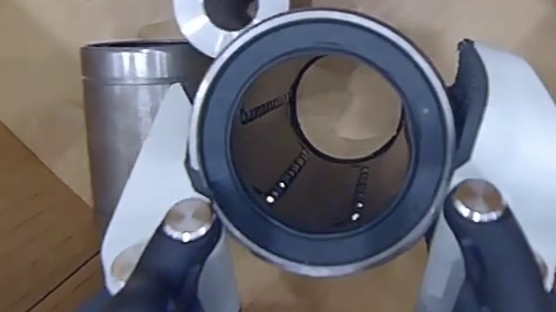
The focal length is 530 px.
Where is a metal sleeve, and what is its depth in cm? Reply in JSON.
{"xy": [325, 232], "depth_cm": 9.5}
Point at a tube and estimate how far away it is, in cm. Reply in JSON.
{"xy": [127, 123], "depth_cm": 17.4}
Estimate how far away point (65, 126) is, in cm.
23.1
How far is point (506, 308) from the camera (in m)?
0.072
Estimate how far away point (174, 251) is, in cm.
8.3
